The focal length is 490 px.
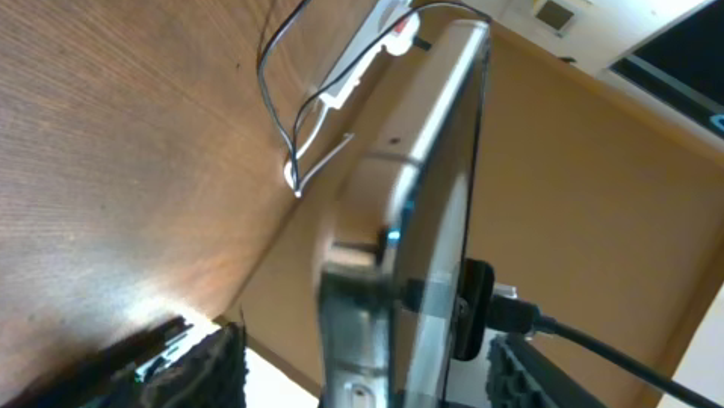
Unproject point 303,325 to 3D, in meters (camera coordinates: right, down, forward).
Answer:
(-0.114, 0.236, 0.973)

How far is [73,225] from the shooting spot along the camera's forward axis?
28.3 cm

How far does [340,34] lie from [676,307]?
2.859ft

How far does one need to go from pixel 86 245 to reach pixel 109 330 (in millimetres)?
159

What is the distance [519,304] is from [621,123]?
3.073 ft

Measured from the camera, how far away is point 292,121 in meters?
0.576

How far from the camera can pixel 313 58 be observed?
1.657 ft

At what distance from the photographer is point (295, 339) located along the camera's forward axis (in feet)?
3.185

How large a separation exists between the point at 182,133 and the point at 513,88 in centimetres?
82.1

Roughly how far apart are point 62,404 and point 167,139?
0.237 metres

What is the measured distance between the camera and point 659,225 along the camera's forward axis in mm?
974

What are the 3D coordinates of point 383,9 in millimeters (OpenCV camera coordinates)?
(27, -245, 607)

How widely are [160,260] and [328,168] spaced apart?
58.3cm

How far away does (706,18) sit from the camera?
0.695m

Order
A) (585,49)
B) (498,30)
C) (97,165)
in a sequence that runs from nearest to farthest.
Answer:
1. (97,165)
2. (585,49)
3. (498,30)

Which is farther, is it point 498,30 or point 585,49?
point 498,30

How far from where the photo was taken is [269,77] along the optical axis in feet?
1.394

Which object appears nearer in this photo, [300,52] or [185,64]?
[185,64]

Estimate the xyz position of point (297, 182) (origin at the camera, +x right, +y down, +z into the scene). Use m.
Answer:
(-0.105, -0.036, 0.805)

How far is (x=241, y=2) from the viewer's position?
302mm

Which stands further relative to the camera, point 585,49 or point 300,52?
point 585,49

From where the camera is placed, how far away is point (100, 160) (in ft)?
0.884

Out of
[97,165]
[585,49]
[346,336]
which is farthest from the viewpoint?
[585,49]
